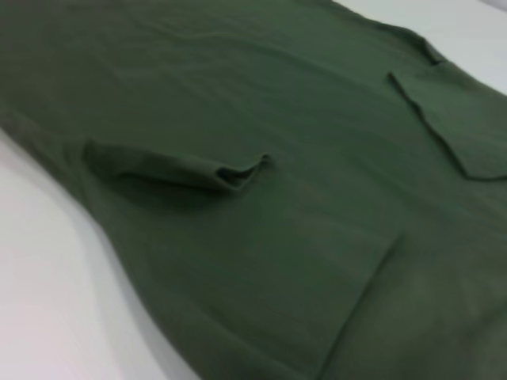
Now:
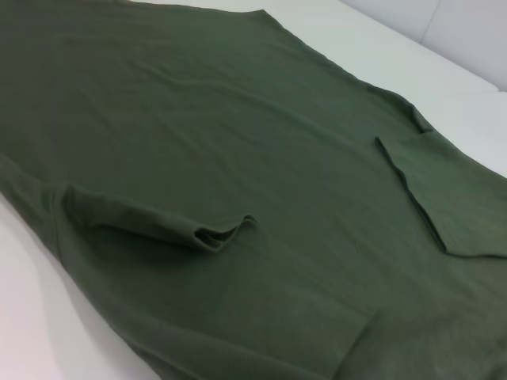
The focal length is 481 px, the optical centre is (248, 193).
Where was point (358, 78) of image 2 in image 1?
[365, 17]
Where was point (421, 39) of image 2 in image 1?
out of view
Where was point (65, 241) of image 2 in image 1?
[91, 191]
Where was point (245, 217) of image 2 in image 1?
[263, 156]
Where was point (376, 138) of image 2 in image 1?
[389, 73]
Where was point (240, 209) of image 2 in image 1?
[257, 151]
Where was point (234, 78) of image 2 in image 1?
[239, 28]
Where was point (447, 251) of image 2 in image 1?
[468, 175]
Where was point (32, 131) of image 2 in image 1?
[45, 93]
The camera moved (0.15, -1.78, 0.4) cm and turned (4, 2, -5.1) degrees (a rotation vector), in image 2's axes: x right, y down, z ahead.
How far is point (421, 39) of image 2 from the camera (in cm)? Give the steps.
Same point in image 1: out of view, so can't triangulate
Depth by eye ≈ 99.1 cm
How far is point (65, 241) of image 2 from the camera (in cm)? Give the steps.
Same point in image 1: (91, 191)
Lens distortion: small
Without the rotation = (91, 191) rotated by (-4, -2, 5.1) degrees = (71, 210)
Shift in y = 210 - 241 = -31 px
Pixels from centre = 210 - 193 = 17 px
Depth = (focal length * move down - pixels from centre * move ahead) / shift = (481 * (-1.78) - 17 * 0.4) / (-31) = (-856.18 - 6.8) / (-31) = -862.98 / (-31) = 27.8 cm
